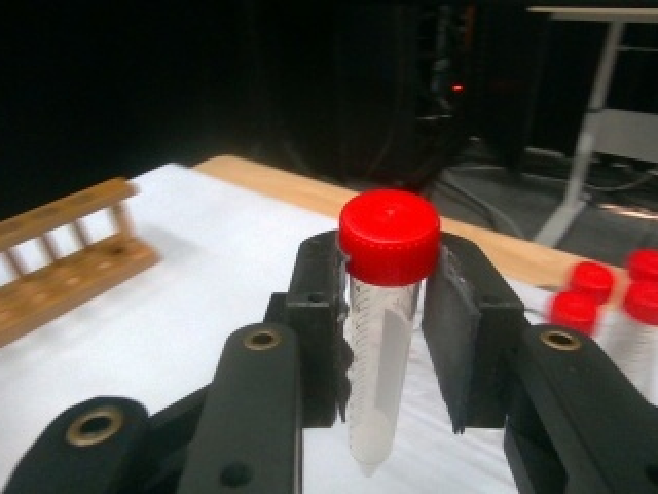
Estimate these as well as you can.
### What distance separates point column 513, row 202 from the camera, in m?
1.75 m

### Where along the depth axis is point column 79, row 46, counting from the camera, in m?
1.13 m

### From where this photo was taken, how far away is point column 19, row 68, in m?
1.04 m

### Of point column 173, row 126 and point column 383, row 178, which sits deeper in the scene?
point column 383, row 178

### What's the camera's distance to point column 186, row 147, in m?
1.51 m

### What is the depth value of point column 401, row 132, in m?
1.58 m

